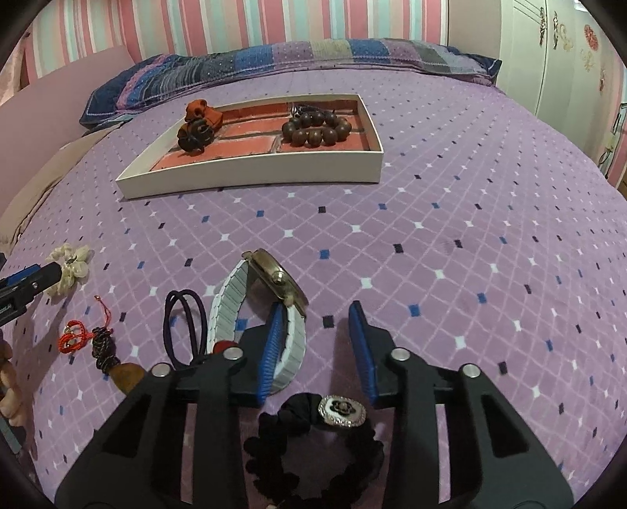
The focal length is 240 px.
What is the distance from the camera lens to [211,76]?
2.489ft

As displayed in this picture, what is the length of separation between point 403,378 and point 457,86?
99.6 cm

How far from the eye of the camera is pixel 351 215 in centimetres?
19.5

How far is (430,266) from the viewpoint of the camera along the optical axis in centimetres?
15.4

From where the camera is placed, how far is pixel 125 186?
0.24m

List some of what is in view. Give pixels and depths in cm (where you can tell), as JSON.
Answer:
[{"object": "black hair tie", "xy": [186, 325]}, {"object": "brown tassel charm", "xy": [106, 349]}, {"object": "brooch", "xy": [314, 443], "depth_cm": 8.9}, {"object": "white tray", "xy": [251, 172], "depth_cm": 22.3}, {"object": "red cord charm", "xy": [73, 341]}, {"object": "wooden bead bracelet", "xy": [318, 127]}]

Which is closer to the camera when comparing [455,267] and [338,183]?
[455,267]

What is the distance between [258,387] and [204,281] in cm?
11.4

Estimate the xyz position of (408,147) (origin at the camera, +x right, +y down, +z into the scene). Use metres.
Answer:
(0.124, -0.131, 0.277)

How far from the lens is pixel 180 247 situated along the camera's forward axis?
183mm

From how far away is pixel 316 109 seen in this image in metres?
0.36

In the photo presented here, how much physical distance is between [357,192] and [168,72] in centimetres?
129.3

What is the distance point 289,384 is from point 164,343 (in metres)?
0.08

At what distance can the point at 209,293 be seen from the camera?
0.15 metres

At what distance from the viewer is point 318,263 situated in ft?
0.54

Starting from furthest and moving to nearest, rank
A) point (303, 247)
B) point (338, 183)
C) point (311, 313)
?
point (338, 183) → point (303, 247) → point (311, 313)

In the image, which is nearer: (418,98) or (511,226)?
(511,226)

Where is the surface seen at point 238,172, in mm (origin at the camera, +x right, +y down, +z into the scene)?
(-74, -75, 223)
